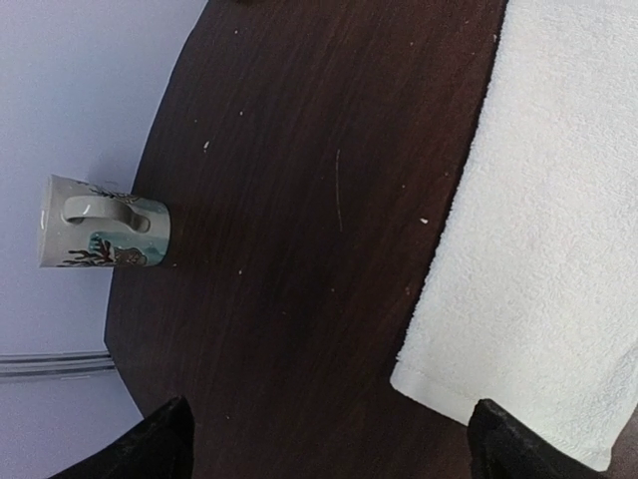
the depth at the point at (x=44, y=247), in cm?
22.6 cm
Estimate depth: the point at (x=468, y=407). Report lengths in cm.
15.2 cm
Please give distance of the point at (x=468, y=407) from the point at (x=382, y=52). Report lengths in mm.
226 mm
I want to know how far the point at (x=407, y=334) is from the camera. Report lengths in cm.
17.6 cm
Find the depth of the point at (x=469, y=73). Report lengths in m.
0.165 m
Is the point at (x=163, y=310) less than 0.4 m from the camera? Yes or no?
yes
